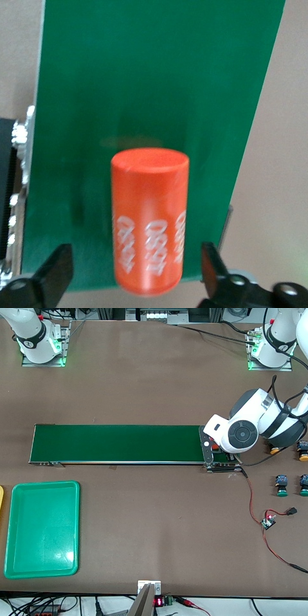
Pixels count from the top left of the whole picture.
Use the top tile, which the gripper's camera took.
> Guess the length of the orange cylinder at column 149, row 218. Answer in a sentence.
I'd say 91 mm.
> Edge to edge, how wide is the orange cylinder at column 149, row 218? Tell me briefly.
The orange cylinder at column 149, row 218: about 45 mm.
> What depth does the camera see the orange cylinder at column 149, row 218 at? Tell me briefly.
Roughly 139 mm.
